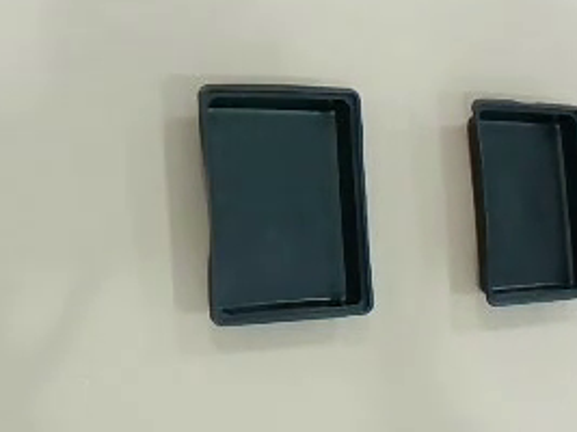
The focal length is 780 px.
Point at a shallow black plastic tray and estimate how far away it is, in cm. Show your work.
Position in the image: (284, 145)
Edge pixels: (278, 87), (292, 318)
Size in pixels = sqrt((292 - 278)^2 + (318 - 87)^2) = 231 px
Real size ≈ 18.8 cm
Depth = focal length * real size / size in pixels = 780 * 18.8 / 231 = 63.5 cm
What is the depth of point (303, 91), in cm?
62.1
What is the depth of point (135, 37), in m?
0.604
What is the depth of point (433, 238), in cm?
69.6
